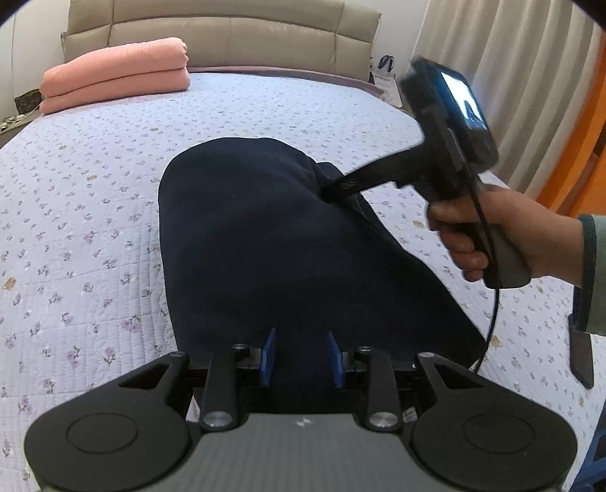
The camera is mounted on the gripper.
the spot at (273, 57) depth value (millimeters) = 1305
the spot at (154, 192) z distance from camera (millimeters) = 361
camera-to-spot at (246, 49) distance (millimeters) = 1219
the spot at (63, 189) compared to the spot at (345, 130), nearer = spot at (63, 189)
camera range to the spot at (127, 265) (millimeters) = 264
